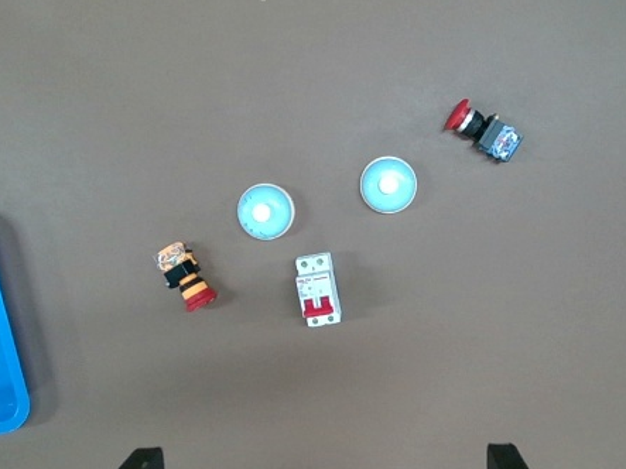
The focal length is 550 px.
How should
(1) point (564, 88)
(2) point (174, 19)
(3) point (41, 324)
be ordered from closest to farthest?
(1) point (564, 88), (2) point (174, 19), (3) point (41, 324)

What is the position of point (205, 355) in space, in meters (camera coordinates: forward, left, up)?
(0.663, 0.127, -0.145)

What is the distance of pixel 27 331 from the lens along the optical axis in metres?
0.683

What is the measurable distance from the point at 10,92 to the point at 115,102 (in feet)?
0.398

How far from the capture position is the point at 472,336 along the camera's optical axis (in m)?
0.627

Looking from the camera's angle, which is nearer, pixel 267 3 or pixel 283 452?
pixel 267 3

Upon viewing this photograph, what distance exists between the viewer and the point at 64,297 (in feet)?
2.214

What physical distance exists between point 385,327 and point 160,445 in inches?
12.36

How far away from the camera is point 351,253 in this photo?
2.086 feet

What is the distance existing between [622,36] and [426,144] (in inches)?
9.72

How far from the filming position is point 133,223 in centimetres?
66.0

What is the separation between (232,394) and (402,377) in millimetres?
205

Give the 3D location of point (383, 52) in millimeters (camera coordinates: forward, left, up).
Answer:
(613, -80, 202)

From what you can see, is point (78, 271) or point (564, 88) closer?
point (564, 88)

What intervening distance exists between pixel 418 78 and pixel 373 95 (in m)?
0.054

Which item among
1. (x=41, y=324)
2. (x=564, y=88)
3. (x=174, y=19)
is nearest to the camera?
(x=564, y=88)

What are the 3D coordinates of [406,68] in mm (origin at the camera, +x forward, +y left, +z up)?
(612, -105, 185)

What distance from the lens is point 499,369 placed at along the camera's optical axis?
0.626 meters

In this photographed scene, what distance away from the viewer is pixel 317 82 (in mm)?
624

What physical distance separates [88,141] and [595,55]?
1.912 ft

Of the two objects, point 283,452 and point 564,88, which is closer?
point 564,88

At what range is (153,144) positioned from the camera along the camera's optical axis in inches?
25.58

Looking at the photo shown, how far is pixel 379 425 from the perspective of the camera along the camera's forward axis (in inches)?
25.49
